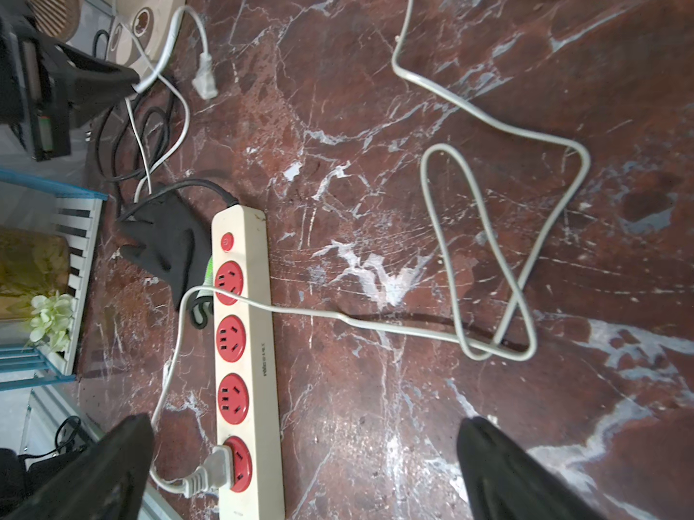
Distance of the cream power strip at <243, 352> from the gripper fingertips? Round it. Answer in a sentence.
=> Measured at the fingertips, my distance to the cream power strip at <243, 352> is 18 centimeters.
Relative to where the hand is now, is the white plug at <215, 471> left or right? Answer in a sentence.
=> Relative to my fingers, the white plug at <215, 471> is on my left.
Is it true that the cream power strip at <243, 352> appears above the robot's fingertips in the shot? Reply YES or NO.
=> YES.
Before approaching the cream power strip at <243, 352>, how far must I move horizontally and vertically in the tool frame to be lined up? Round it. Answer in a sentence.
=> To line the gripper up with the cream power strip at <243, 352> in its own frame, it should move 5 centimeters left and 11 centimeters down.
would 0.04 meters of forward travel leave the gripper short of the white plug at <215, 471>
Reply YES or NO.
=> YES.
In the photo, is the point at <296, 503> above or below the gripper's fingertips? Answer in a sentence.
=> In the photo, the point at <296, 503> is below the gripper's fingertips.
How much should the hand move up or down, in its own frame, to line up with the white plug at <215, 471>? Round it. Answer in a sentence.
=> The up/down offset of the white plug at <215, 471> from the tool axis, in the gripper's own frame, is 17 centimeters down.
